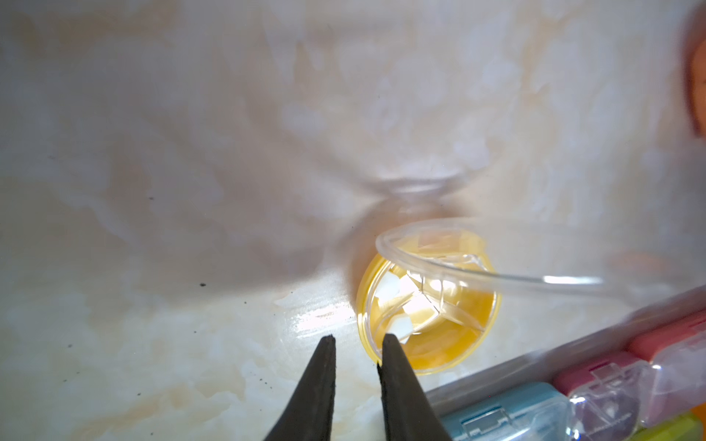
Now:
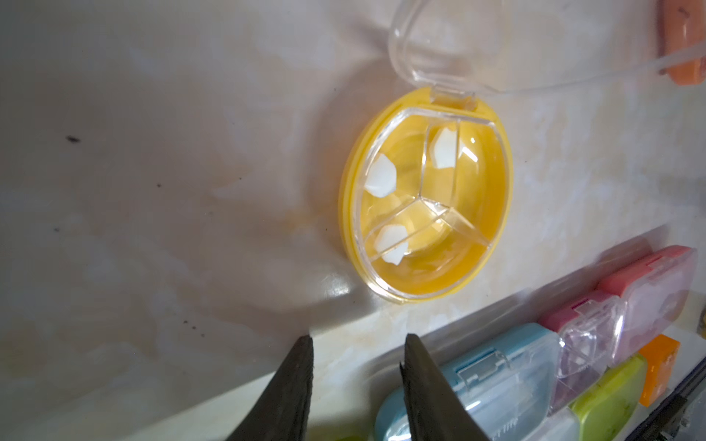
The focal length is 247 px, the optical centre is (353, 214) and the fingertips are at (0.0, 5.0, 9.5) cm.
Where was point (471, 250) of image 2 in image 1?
[470, 331]
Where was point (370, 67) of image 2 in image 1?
[378, 207]
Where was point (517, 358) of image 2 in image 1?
[520, 418]
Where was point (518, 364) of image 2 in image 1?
[520, 423]
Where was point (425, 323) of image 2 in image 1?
[435, 380]
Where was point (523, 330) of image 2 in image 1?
[531, 389]
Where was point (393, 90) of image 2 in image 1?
[397, 217]
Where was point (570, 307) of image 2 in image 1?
[587, 368]
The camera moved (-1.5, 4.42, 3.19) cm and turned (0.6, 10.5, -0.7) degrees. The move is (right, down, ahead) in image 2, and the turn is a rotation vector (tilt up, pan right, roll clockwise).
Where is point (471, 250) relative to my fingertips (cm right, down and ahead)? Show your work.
In image 1: (470, 331)
Lens distortion: small, but non-square pixels can throw off triangulation
Depth by eye ≈ 10.4 cm
Right of the camera = (x - centre x) × depth / focal length = (471 - 353) × 10.4 / 247 = 5.0 cm
Down from the camera = (y - centre y) × depth / focal length = (250 - 214) × 10.4 / 247 = 1.5 cm
Offset = (right, down, depth) - fingertips = (5.0, 1.5, 10.4) - (0.0, 5.0, 9.5) = (5.0, -3.5, 0.9) cm
Is that point where the fingertips would close? no
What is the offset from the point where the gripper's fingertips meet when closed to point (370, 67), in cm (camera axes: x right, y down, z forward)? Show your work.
In image 1: (378, 207)
Lens distortion: small
With the camera's turn undone = (378, 207) rotated by (-0.6, -10.5, 0.7) degrees = (333, 210)
Shift in y = 210 - 67 = 143 px
Pixels from centre = 210 - 214 = -4 px
Depth = (focal length × move down - pixels from centre × move ahead) / shift = (247 × 4.42 - (-4) × 3.19) / 143 = (1091.74 - (-12.76)) / 143 = 1104.5 / 143 = 7.7 cm
Right of the camera ≈ 0.5 cm
Down from the camera ≈ -4.3 cm
Offset = (right, down, depth) - fingertips = (0.5, -4.3, 7.7) - (0.0, 5.0, 9.5) = (0.5, -9.3, -1.8) cm
Is that point where the fingertips would close? no
